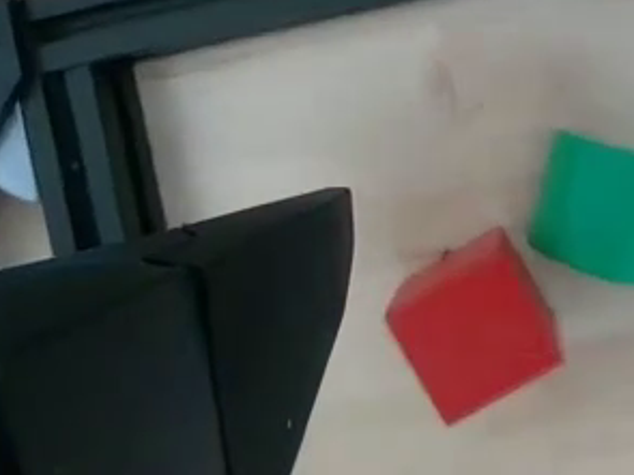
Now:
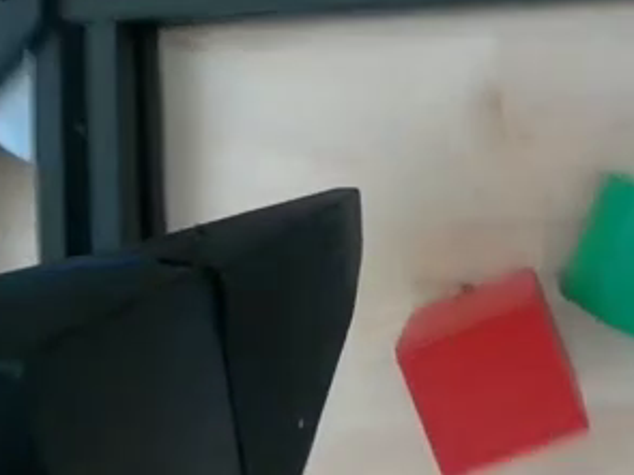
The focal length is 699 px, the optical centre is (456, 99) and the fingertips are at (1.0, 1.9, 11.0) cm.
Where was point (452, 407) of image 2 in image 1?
[444, 361]
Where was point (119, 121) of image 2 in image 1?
[109, 154]
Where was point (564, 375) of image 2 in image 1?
[543, 322]
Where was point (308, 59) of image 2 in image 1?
[274, 71]
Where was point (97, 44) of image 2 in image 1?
[77, 86]
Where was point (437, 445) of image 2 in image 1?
[434, 396]
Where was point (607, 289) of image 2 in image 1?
[572, 237]
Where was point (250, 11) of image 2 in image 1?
[212, 39]
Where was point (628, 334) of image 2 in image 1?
[596, 277]
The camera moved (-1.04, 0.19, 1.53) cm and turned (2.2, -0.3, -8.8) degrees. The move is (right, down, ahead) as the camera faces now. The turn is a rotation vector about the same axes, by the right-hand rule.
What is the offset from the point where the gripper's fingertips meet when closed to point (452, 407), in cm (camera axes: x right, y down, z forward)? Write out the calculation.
Match in image 1: (444, 361)
Lens distortion: small
Corrected for the turn = (444, 361) rotated by (-2.2, 0.3, 8.8) degrees = (405, 387)
Disparity in x = 405 - 452 = -47 px
Pixels from centre = 405 - 456 = -51 px
Depth = (focal length · move right - pixels from centre · move ahead) / disparity = (699 · (-1.04) - (-51) · 1.53) / (-47) = (-726.96 - (-78.03)) / (-47) = -648.93 / (-47) = 13.8 cm
Right of the camera = (x - centre x) · depth / focal length = (452 - 456) · 13.8 / 699 = -0.1 cm
Down from the camera = (y - centre y) · depth / focal length = (407 - 99) · 13.8 / 699 = 6.1 cm
Offset = (right, down, depth) - fingertips = (-0.1, 6.1, 13.8) - (1.0, 1.9, 11.0) = (-1.1, 4.2, 2.8) cm
Between the fingers? no
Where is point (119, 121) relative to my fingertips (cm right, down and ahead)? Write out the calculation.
Match in image 1: (109, 154)
Lens distortion: small
Corrected for the turn = (109, 154) rotated by (-2.2, 0.3, 8.8) degrees = (106, 127)
Disparity in x = 106 - 119 = -13 px
Pixels from centre = 106 - 456 = -350 px
Depth = (focal length · move right - pixels from centre · move ahead) / disparity = (699 · (-1.04) - (-350) · 1.53) / (-13) = (-726.96 - (-535.5)) / (-13) = -191.46 / (-13) = 14.7 cm
Right of the camera = (x - centre x) · depth / focal length = (119 - 456) · 14.7 / 699 = -7.1 cm
Down from the camera = (y - centre y) · depth / focal length = (121 - 99) · 14.7 / 699 = 0.5 cm
Offset = (right, down, depth) - fingertips = (-7.1, 0.5, 14.7) - (1.0, 1.9, 11.0) = (-8.1, -1.4, 3.7) cm
Between the fingers? no
